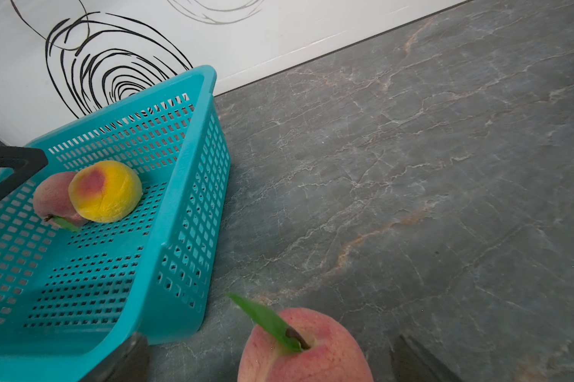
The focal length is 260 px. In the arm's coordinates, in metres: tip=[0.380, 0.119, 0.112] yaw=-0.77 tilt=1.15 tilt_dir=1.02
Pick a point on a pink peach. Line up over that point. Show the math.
Pink peach: pixel (307, 364)
Where the gripper would land: (318, 335)
Gap right in the image ≈ -0.002 m
Gap up in the image ≈ -0.012 m
Image right, in the arm's axes = (cos(yaw), sin(yaw)) = (cos(-0.77), sin(-0.77)) = (0.718, -0.696)
Image up, in the arm's axes = (-sin(yaw), cos(yaw)) = (0.696, 0.718)
Move = gap right × image right + gap up × image up = -0.002 × (0.718, -0.696) + (-0.012) × (0.696, 0.718) = (-0.010, -0.007) m
Goal = tip + move = (0.380, 0.119) + (-0.010, -0.007) = (0.370, 0.112) m
Length of the move = √((-0.010)² + (-0.007)²) = 0.012 m
Lined up to begin with (within 0.02 m)? 0.012 < 0.02, so yes
